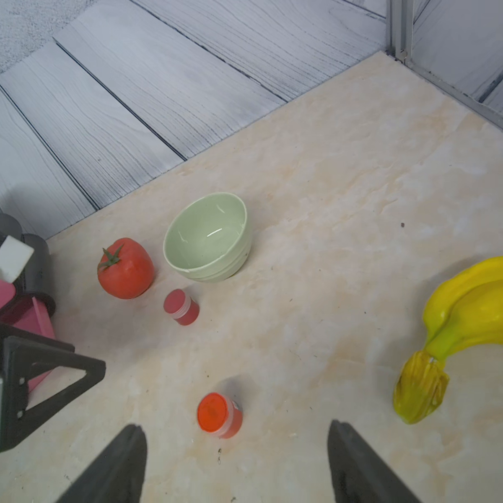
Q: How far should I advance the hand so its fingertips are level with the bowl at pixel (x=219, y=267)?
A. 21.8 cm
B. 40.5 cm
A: A. 21.8 cm
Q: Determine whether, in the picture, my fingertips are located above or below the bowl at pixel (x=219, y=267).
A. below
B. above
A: A. below
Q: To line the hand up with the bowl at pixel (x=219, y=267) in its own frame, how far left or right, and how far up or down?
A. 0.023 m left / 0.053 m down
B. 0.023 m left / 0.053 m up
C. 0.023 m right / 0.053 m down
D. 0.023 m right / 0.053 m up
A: A. 0.023 m left / 0.053 m down
